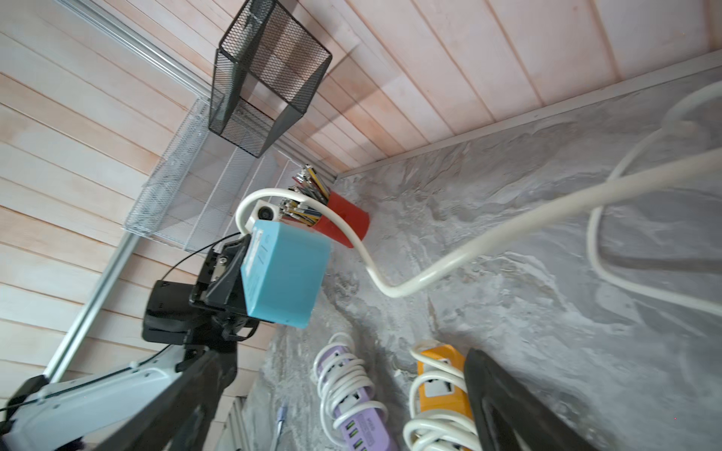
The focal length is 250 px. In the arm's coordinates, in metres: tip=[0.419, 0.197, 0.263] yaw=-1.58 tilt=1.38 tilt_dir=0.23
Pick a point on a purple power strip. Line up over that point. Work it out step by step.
Purple power strip: at (364, 433)
Going straight down, the gripper lands at: (588, 440)
Gap right in the image ≈ -0.215 m
Gap up in the image ≈ 0.021 m
Image right, in the arm's axes = (cos(yaw), sin(yaw)) = (cos(-1.58), sin(-1.58)) = (-0.009, -1.000)
Image up, in the arm's axes = (-sin(yaw), cos(yaw)) = (1.000, -0.009)
Move = gap right * image right + gap up * image up = -0.215 * (-0.009, -1.000) + 0.021 * (1.000, -0.009) = (0.023, 0.215) m
Target = tip + move = (0.419, 0.197) + (0.023, 0.215) = (0.442, 0.412) m
Length of the move = sqrt(0.023^2 + 0.215^2) = 0.216 m
Lined up before the move (within 0.02 m)? 0.216 >= 0.02, so no
